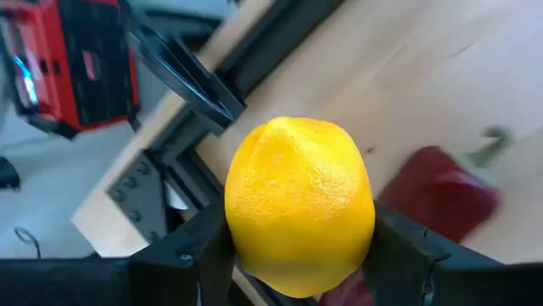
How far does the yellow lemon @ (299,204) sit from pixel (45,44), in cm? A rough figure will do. Roughly 113 cm in a straight line.
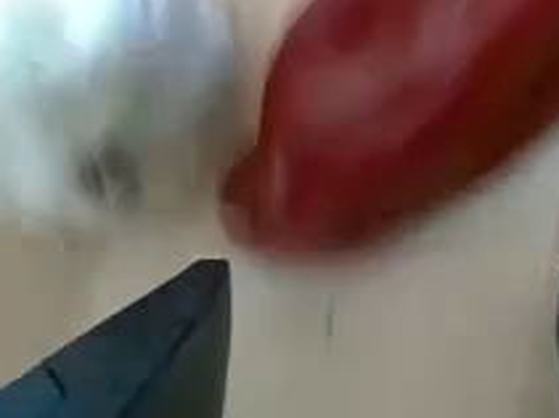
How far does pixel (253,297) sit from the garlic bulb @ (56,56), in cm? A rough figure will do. Roughly 5 cm in a straight line.
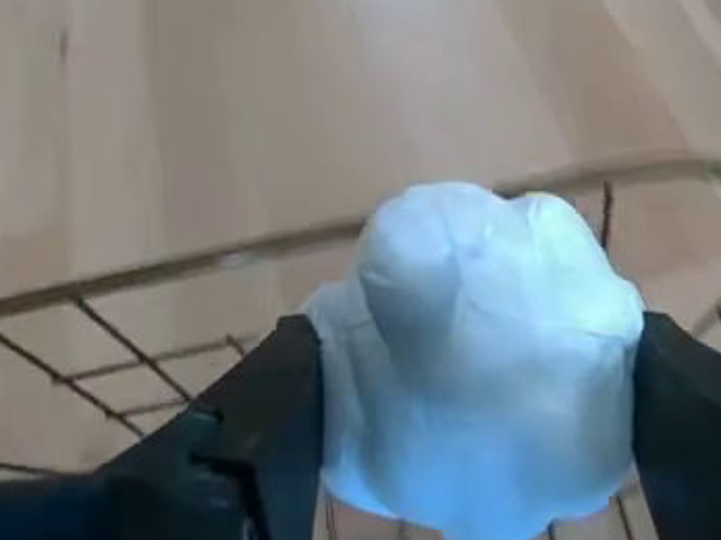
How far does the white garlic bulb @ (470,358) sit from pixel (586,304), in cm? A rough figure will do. Roughly 2 cm in a straight line.
